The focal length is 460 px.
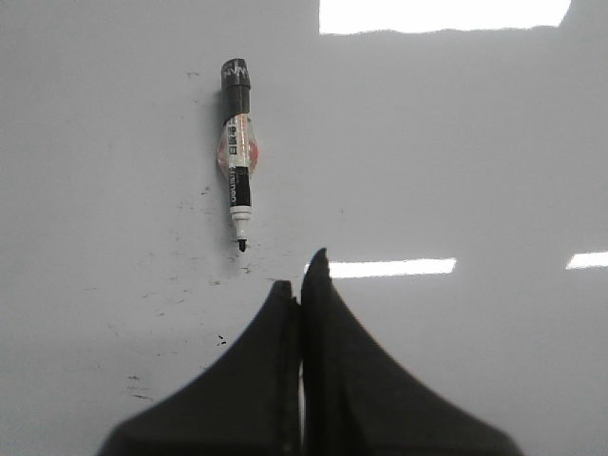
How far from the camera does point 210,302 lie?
0.327m

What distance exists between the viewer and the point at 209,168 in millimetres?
346

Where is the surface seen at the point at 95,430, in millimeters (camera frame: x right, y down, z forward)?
(-136, 146, 306)

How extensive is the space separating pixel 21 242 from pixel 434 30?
0.349 metres

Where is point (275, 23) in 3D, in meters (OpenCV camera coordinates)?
(-0.023, -0.146, 0.372)

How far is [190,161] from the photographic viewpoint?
34.6cm

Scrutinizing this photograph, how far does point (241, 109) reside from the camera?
13.03 inches

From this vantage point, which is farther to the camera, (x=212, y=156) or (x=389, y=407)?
(x=212, y=156)

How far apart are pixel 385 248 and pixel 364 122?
0.325ft

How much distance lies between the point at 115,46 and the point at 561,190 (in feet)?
1.177

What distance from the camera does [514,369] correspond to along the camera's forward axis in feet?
1.081

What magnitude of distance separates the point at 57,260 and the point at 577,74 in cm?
42.1

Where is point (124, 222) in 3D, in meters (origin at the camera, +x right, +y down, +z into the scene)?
(-0.128, 0.011, 0.333)

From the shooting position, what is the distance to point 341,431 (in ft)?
0.220

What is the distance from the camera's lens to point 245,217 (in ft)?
1.038

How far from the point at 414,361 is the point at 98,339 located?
217mm

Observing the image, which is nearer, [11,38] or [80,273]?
[80,273]

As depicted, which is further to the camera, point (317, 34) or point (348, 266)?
point (317, 34)

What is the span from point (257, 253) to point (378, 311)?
0.314 ft

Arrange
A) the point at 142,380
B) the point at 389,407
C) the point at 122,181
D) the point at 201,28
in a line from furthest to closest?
the point at 201,28
the point at 122,181
the point at 142,380
the point at 389,407

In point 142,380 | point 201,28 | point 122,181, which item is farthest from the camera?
point 201,28

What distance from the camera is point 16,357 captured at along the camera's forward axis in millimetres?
311

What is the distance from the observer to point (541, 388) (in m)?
0.328
